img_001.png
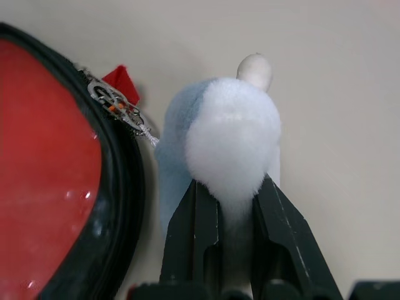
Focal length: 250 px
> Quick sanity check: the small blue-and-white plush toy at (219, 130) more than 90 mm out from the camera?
no
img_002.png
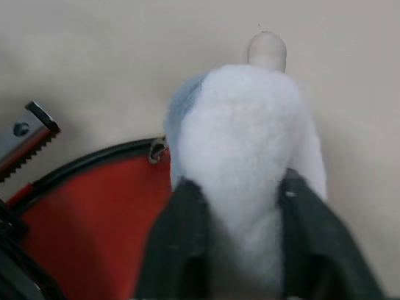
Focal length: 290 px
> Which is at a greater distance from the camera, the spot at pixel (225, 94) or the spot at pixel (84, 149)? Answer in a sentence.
I'd go with the spot at pixel (84, 149).
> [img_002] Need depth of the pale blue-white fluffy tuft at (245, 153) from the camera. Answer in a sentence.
That's 75 mm.
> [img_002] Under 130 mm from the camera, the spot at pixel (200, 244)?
yes
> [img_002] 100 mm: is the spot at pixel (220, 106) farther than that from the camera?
no
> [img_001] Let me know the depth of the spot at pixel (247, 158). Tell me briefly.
Around 68 mm.
